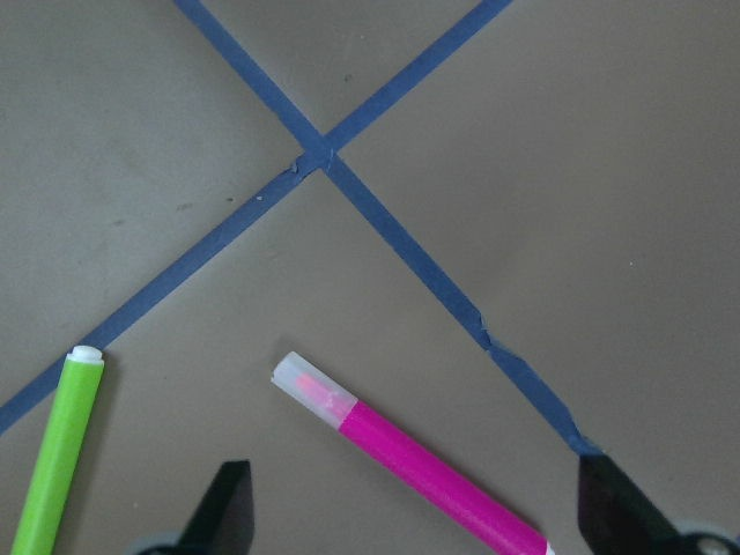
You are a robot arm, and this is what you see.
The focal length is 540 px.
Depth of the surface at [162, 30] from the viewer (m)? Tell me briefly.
About 0.26 meters.
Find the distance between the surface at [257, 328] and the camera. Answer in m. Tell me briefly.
The depth is 0.24 meters.
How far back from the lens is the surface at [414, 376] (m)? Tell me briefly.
Roughly 0.23 meters.
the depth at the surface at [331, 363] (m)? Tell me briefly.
It's 0.23 meters away.
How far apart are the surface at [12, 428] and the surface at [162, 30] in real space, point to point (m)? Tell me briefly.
I get 0.20 meters.
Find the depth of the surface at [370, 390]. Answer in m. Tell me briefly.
About 0.23 meters from the camera.
